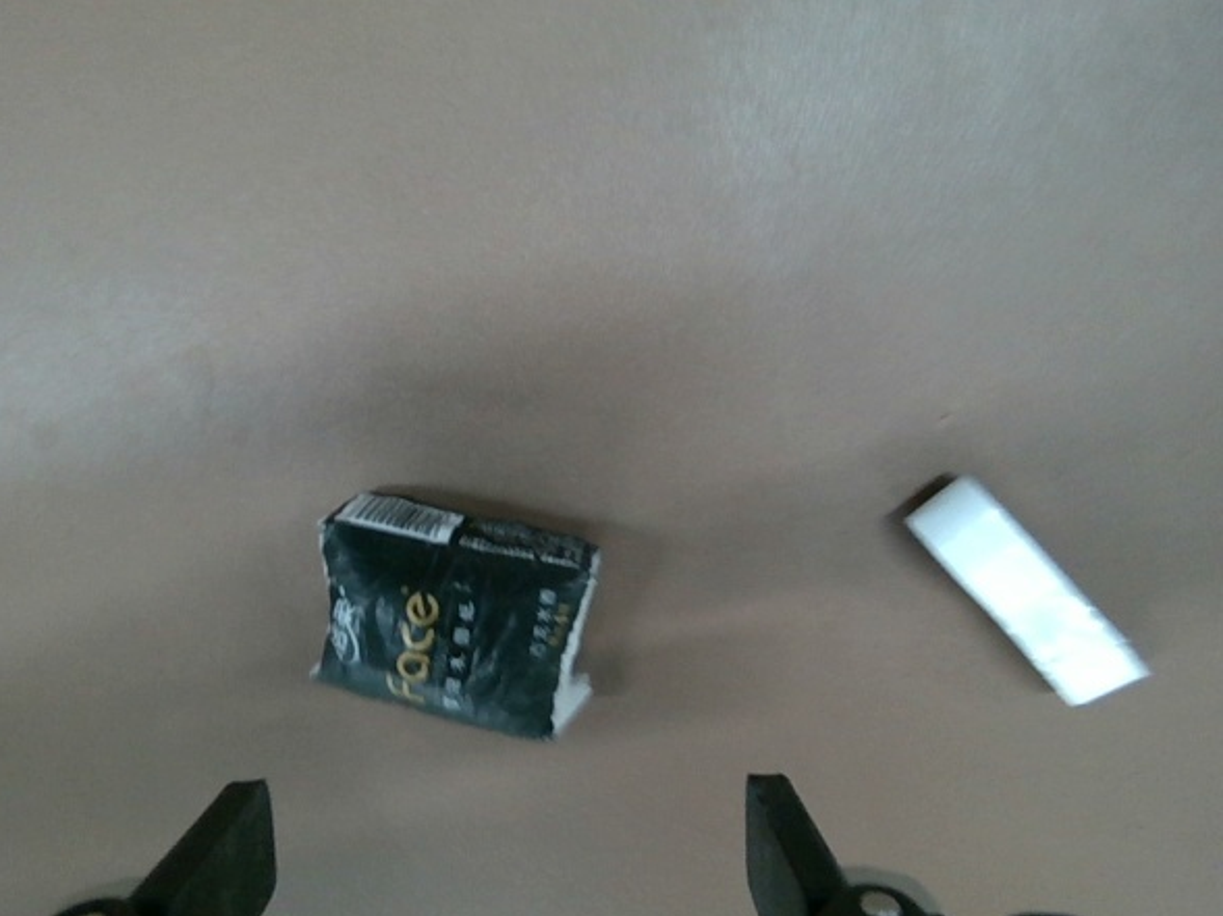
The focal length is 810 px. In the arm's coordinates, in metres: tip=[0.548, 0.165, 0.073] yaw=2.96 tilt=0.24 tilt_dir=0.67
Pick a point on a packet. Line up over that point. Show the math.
Packet: pixel (457, 615)
Going straight down, the gripper lands at: (549, 674)
Gap right in the picture ≈ -0.024 m
Gap up in the picture ≈ 0.015 m
Picture right, in the arm's axes = (cos(yaw), sin(yaw)) = (cos(2.96), sin(2.96)) = (-0.984, 0.181)
Picture up, in the arm's axes = (-sin(yaw), cos(yaw)) = (-0.181, -0.984)
Move = gap right × picture right + gap up × picture up = -0.024 × (-0.984, 0.181) + 0.015 × (-0.181, -0.984) = (0.021, -0.019) m
Target = tip + move = (0.548, 0.165) + (0.021, -0.019) = (0.569, 0.146) m
Distance to move = √(0.021² + (-0.019)²) = 0.028 m
Lined up already (within 0.02 m)? 0.028 ≥ 0.02, so no
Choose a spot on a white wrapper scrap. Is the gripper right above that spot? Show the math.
White wrapper scrap: pixel (1026, 588)
Going straight down, the gripper lands at: (549, 674)
Gap right in the picture ≈ 0.118 m
Gap up in the picture ≈ 0.025 m
Picture right, in the arm's axes = (cos(yaw), sin(yaw)) = (cos(2.96), sin(2.96)) = (-0.984, 0.181)
Picture up, in the arm's axes = (-sin(yaw), cos(yaw)) = (-0.181, -0.984)
Move = gap right × picture right + gap up × picture up = 0.118 × (-0.984, 0.181) + 0.025 × (-0.181, -0.984) = (-0.121, -0.003) m
Target = tip + move = (0.548, 0.165) + (-0.121, -0.003) = (0.427, 0.162) m
Distance to move = √((-0.121)² + (-0.003)²) = 0.121 m
Lined up (within 0.02 m)? 0.121 ≥ 0.02, so no
